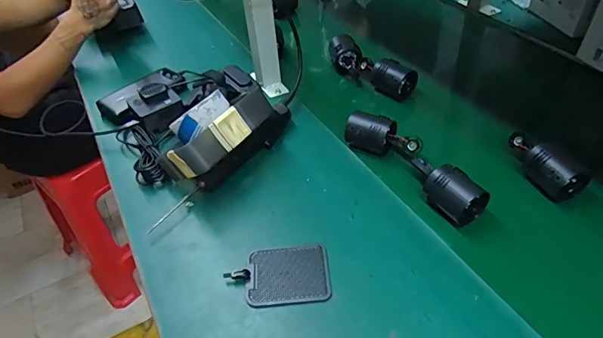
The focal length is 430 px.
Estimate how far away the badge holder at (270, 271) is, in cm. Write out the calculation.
Endpoints: (222, 276), (328, 264)
Physical size ≈ 12.7 cm
Size in pixels = √((328 − 222)² + (276 − 264)²) = 107 px
Distance = focal length × physical size ÷ size in pixels = 430 × 12.7 ÷ 107 = 51.0 cm
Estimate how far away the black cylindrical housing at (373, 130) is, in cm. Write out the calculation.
Endpoints: (348, 117), (395, 134)
Physical size ≈ 7.8 cm
Size in pixels = √((395 − 348)² + (134 − 117)²) = 50 px
Distance = focal length × physical size ÷ size in pixels = 430 × 7.8 ÷ 50 = 67.1 cm
